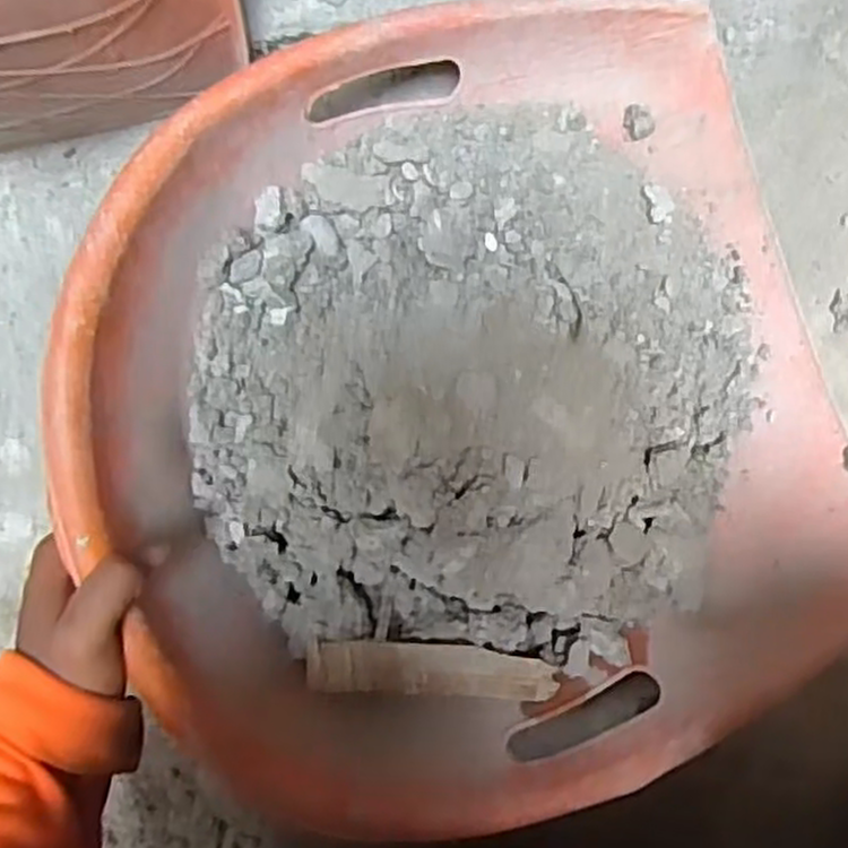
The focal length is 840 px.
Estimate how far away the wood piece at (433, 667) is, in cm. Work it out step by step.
Opposite edges: (306, 664), (555, 677)
Real size ≈ 13.9 cm
Size in the image = √((555 - 306)² + (677 - 664)²) = 249 px
Depth = focal length × real size / size in the image = 840 × 13.9 / 249 = 46.9 cm
